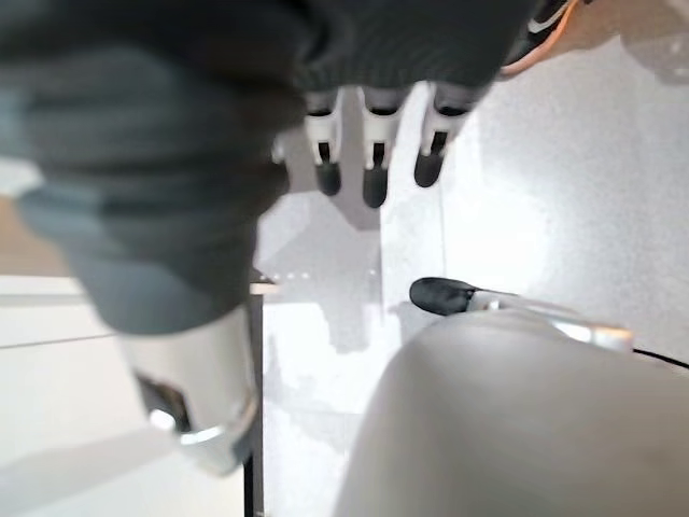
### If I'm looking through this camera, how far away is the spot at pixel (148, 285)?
roughly 7.1 centimeters

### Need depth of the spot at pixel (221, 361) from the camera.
roughly 9.4 centimeters

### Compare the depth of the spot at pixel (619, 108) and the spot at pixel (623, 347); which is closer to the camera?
the spot at pixel (623, 347)

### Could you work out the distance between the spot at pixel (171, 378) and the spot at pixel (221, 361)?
roughly 1.3 centimeters

